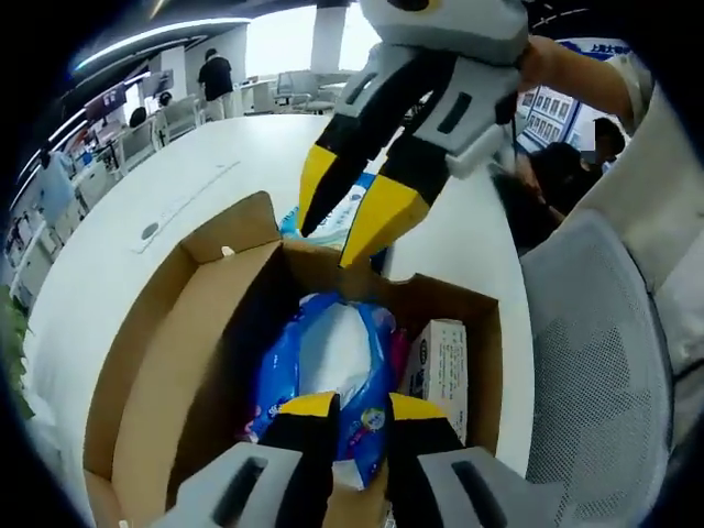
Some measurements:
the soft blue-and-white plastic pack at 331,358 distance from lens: 143mm
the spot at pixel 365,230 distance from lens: 97mm
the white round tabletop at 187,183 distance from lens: 349mm
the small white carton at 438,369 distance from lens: 132mm
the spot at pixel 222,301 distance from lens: 128mm
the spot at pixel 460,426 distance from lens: 110mm
